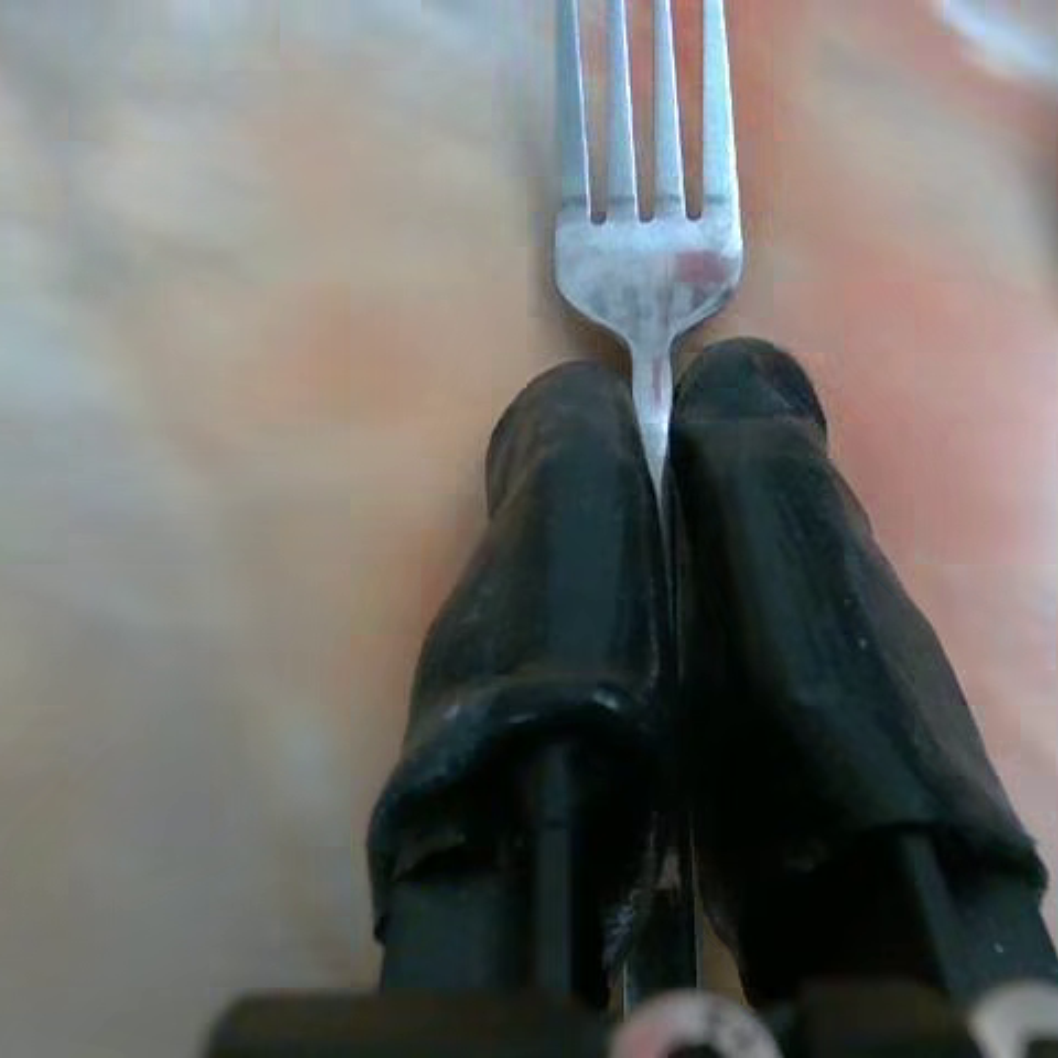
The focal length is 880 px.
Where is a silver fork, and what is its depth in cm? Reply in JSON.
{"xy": [655, 276], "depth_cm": 11.0}
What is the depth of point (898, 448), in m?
0.099
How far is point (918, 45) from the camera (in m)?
0.127
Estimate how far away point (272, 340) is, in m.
0.108
